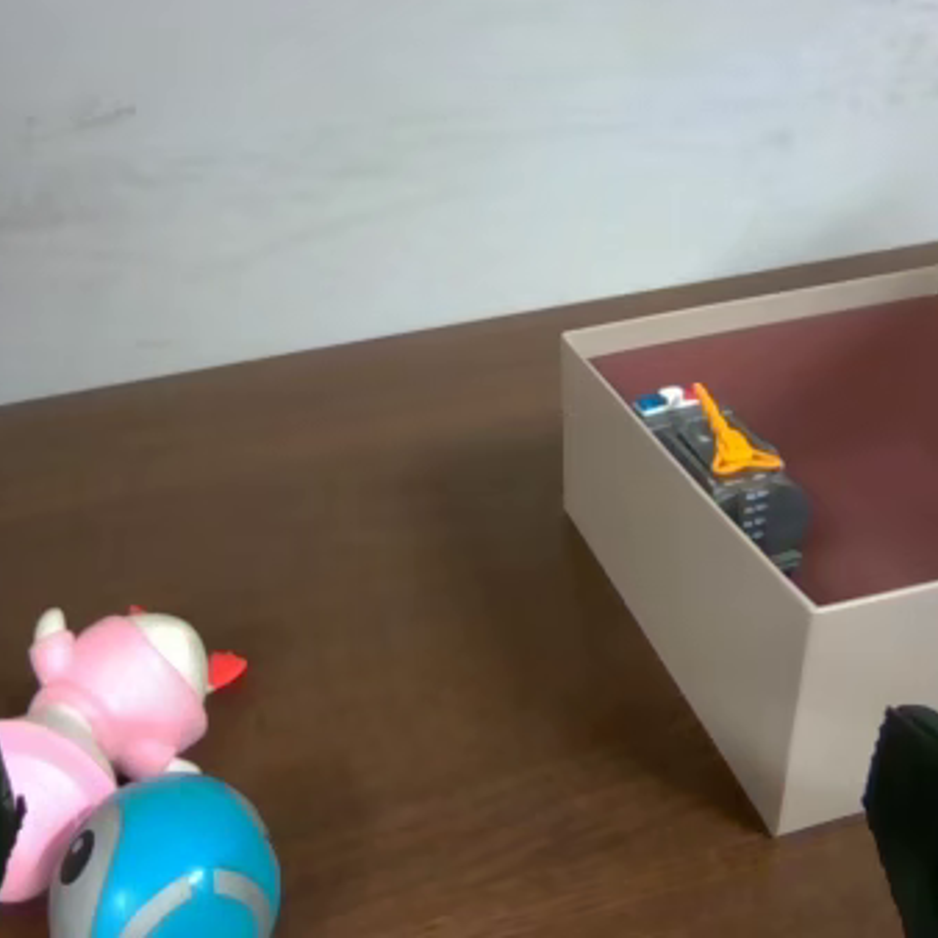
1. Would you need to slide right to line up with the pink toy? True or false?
False.
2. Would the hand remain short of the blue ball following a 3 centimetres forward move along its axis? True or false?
True.
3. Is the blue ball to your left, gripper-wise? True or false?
True.
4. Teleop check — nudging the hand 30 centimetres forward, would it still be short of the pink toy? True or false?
False.
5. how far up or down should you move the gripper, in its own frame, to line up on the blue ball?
11.9 centimetres down.
